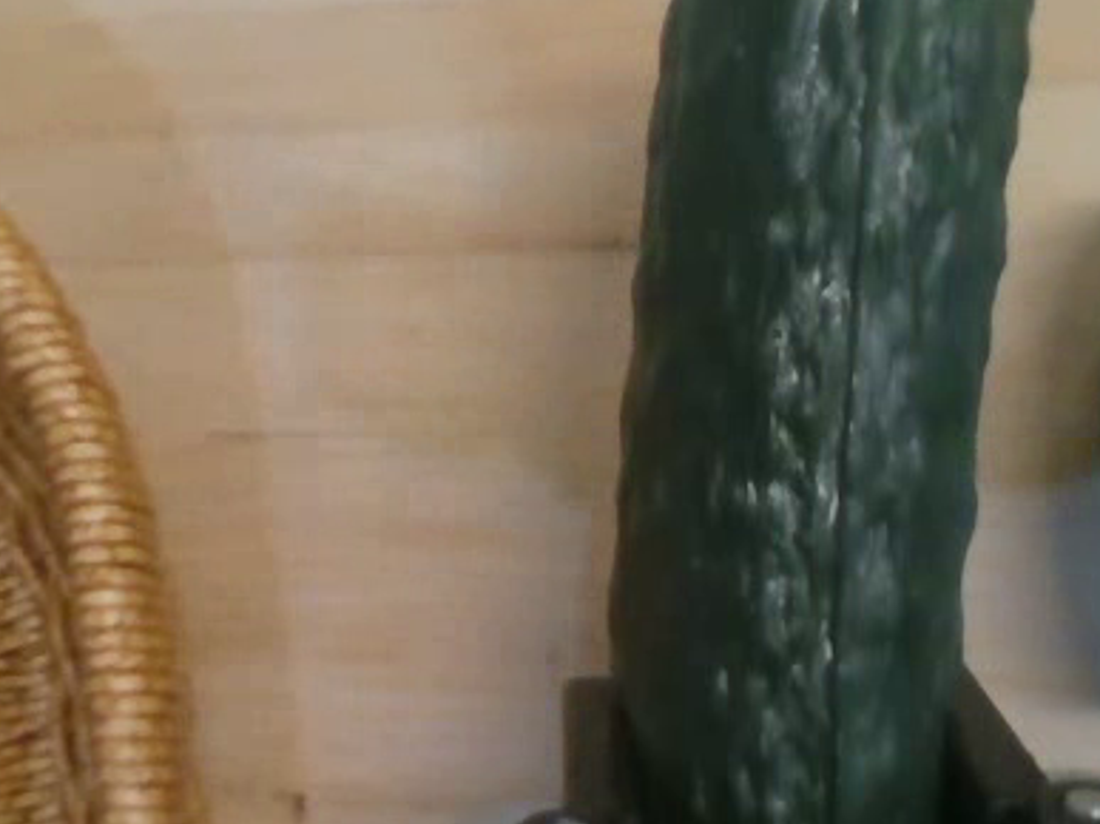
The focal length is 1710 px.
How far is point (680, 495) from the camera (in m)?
0.158
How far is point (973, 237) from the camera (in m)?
0.158
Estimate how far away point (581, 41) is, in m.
0.296
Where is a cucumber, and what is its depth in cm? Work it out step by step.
Position in the image: (842, 72)
Endpoints: (627, 391), (975, 422)
Size in pixels = sqrt((975 - 627)^2 + (422 - 391)^2) = 349 px
Real size ≈ 3.2 cm
Depth = focal length * real size / size in pixels = 1710 * 3.2 / 349 = 15.7 cm
